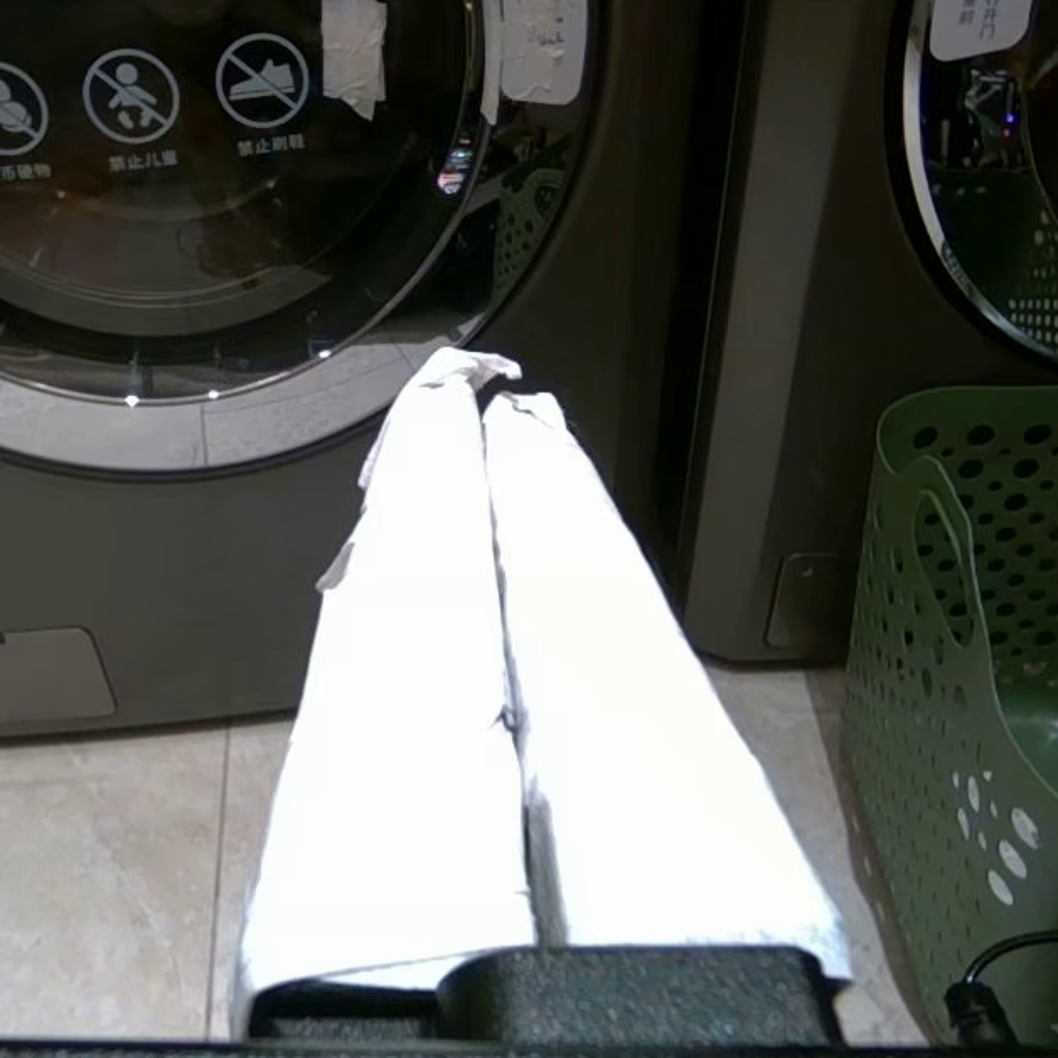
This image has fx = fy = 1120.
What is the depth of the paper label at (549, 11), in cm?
63.8
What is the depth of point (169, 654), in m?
0.90
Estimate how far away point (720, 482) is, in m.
0.86
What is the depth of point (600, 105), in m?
0.67
